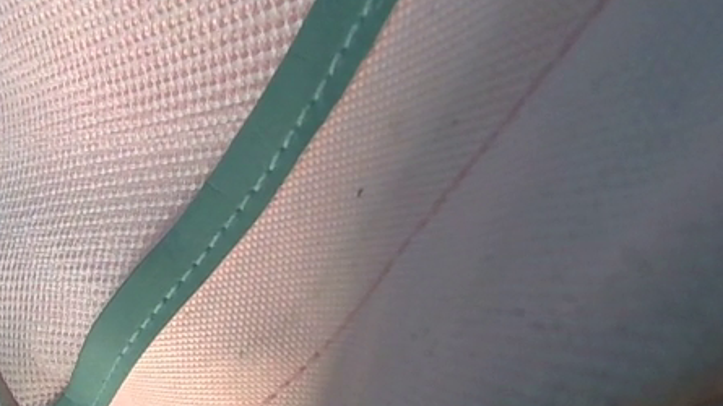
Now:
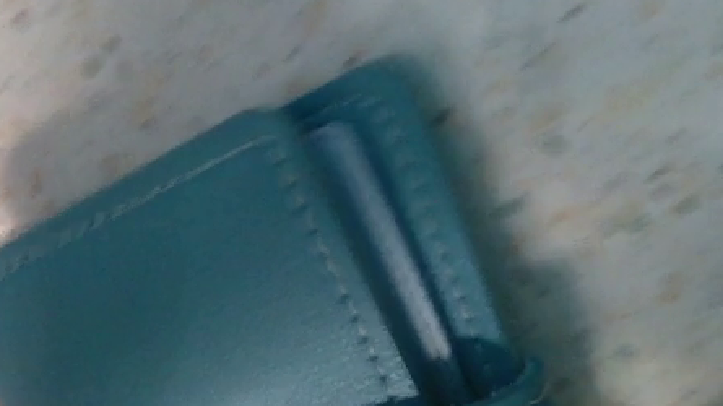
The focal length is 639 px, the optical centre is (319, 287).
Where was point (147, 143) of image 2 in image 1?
out of view
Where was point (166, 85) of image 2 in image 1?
out of view
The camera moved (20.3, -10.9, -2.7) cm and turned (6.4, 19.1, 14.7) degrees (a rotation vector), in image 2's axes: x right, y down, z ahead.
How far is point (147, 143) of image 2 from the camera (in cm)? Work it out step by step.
Same point in image 1: out of view, so can't triangulate
Depth by eye ≈ 9.4 cm
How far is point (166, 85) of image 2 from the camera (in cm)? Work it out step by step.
Same point in image 1: out of view, so can't triangulate
Depth by eye ≈ 8.9 cm
